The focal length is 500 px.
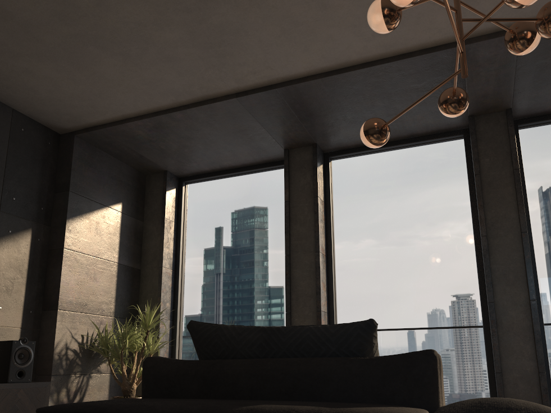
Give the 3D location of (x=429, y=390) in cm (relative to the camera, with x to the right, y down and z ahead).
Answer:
(33, 39, 102)

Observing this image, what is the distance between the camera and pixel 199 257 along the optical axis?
5.93 metres

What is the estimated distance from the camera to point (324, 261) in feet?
17.0

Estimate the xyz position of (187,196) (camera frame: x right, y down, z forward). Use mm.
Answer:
(-1098, -119, 6251)

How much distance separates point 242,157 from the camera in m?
5.76

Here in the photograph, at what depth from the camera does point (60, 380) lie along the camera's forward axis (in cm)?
454

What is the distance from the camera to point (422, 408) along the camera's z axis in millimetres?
1009

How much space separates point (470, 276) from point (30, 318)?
13.7ft

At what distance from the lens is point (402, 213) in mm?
5135

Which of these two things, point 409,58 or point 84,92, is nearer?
point 409,58

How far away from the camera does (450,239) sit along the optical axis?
4869 millimetres

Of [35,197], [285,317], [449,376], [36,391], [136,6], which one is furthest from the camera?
[285,317]

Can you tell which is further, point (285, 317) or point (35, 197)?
point (285, 317)

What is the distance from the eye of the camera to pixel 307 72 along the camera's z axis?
4.25 m

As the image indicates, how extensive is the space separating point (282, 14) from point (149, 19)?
937 mm

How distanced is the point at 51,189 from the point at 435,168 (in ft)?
12.8

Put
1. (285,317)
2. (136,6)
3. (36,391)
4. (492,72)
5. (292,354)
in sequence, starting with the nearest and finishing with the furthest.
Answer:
(292,354) → (136,6) → (36,391) → (492,72) → (285,317)

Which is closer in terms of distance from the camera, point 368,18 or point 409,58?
point 368,18

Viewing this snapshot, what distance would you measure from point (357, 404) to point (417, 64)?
3.56 meters

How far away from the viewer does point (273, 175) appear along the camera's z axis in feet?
19.2

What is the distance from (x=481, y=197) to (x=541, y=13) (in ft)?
7.38

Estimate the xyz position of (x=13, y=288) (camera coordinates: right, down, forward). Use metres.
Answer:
(-2.38, 0.75, 4.46)

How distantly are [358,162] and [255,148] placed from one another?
114 centimetres
